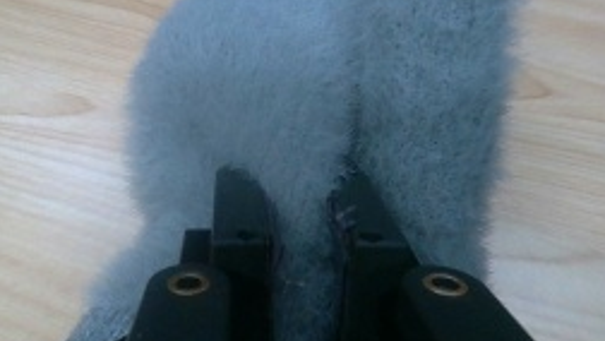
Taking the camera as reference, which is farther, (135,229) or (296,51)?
(135,229)

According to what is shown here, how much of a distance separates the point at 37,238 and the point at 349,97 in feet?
0.40

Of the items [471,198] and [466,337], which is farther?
[471,198]

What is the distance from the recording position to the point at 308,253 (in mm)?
94

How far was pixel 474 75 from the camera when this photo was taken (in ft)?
0.37

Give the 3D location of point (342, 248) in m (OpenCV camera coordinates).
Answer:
(0.006, 0.012, 0.084)

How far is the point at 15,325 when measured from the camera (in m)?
0.15

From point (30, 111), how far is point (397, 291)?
17.2 centimetres

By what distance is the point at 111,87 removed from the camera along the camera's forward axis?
0.20 m

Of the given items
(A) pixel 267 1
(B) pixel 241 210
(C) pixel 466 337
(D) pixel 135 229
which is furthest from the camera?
(D) pixel 135 229

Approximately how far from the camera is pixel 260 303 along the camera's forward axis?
78 mm

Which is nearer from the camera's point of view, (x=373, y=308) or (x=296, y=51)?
(x=373, y=308)

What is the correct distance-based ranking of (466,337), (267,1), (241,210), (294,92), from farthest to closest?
(267,1) > (294,92) > (241,210) > (466,337)

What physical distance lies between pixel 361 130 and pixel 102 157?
0.11 m

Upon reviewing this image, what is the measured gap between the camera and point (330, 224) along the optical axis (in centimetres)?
9.4

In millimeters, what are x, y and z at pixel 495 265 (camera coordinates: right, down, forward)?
(61, 30, 175)

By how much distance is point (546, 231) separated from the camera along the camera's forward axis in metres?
0.18

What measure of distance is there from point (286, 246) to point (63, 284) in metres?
0.10

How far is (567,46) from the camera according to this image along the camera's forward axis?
0.23m

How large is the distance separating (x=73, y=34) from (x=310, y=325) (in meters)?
0.18

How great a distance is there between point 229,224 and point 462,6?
7.5 cm

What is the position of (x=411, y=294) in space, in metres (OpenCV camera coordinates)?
(0.014, 0.017, 0.072)

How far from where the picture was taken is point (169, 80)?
12.4cm
